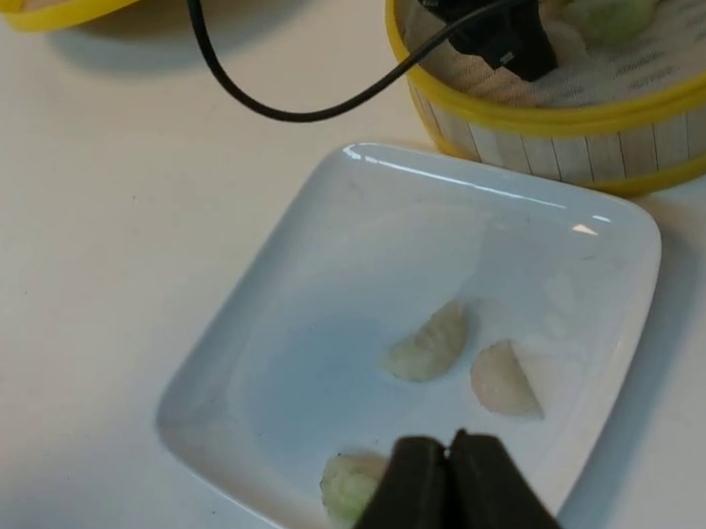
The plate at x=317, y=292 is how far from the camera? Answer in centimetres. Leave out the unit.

55.4

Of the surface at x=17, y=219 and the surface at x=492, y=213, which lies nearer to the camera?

surface at x=492, y=213

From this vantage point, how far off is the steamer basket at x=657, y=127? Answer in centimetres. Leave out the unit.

47.7

